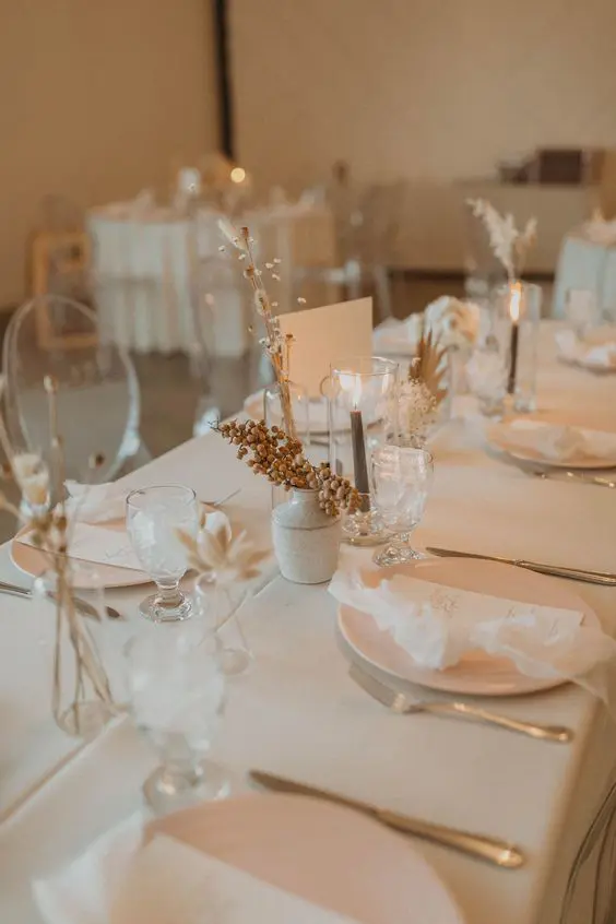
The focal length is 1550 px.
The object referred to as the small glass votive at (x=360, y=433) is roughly 0.21 meters long.
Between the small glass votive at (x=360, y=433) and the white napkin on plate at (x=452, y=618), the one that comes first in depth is the white napkin on plate.
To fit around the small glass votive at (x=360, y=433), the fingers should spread 0.08 meters.
